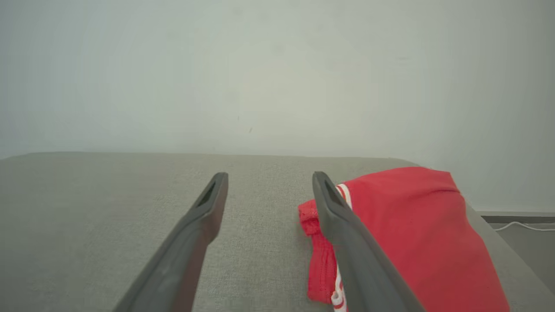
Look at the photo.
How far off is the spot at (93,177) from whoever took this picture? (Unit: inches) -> Approx. 15.3 inches
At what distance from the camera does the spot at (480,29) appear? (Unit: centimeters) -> Approx. 46.0 centimeters
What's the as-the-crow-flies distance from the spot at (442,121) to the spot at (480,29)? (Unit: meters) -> Approx. 0.226 meters
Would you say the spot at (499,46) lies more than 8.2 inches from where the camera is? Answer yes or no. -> Yes
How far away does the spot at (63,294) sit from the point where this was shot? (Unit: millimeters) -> Approx. 213 millimeters
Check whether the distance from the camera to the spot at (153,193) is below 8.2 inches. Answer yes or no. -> No
